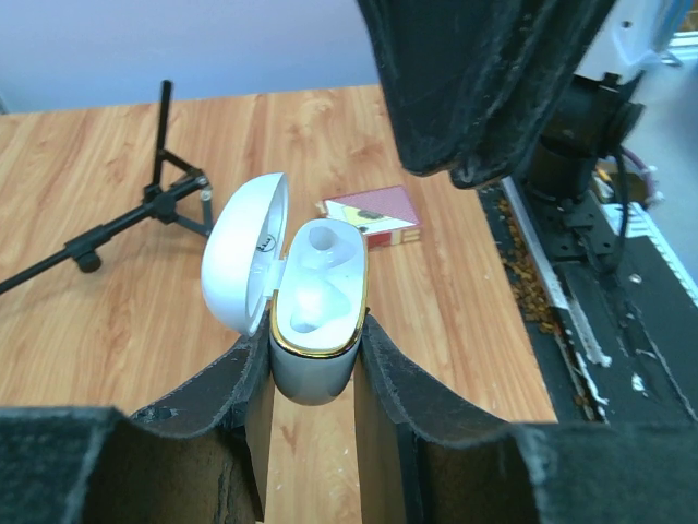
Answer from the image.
The 3D distance between point (69, 191) and point (553, 74) comes to 610 millimeters.
Seen from the camera, of point (399, 272) and point (243, 439) the further one is point (399, 272).
Point (28, 321) has a depth from the camera of 431 millimeters.
Point (221, 475) and point (636, 400) are 405 millimeters apart.
The camera sees point (553, 74) at a depth of 78 millimeters.
The direct distance between point (28, 321) and point (243, 439) works out to 465 millimeters.
Measured from the camera, point (69, 191) is 555 millimeters away.
Seen from the camera, point (636, 400) lies at a depth of 373 millimeters.
